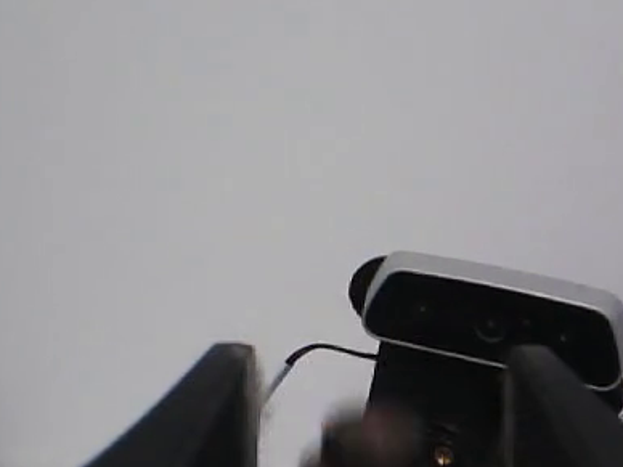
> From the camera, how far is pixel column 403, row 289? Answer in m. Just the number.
0.218
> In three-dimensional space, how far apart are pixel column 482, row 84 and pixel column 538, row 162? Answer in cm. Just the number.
8.2
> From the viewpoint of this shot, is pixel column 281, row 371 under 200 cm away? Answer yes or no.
Yes
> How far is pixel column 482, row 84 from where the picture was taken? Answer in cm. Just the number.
63.8
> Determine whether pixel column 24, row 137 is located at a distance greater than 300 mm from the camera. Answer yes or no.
Yes
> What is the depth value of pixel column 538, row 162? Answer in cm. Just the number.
65.0
